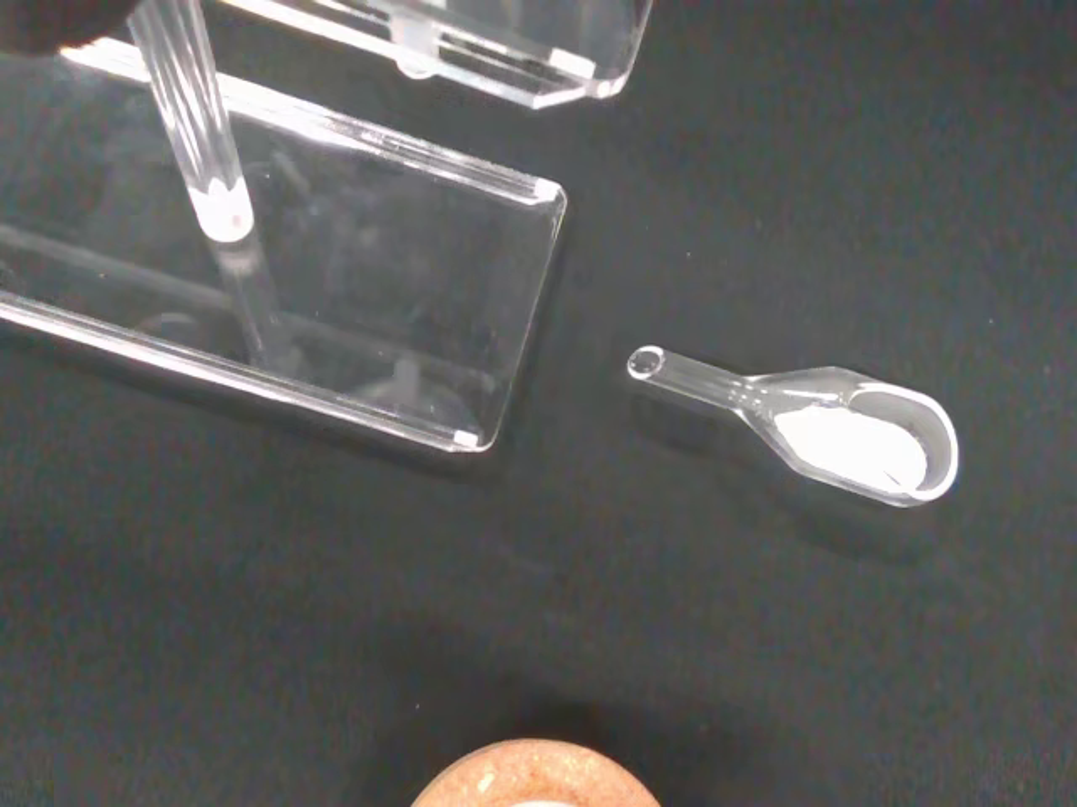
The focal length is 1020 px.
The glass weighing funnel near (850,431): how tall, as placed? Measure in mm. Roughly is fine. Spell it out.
Twenty-five millimetres.
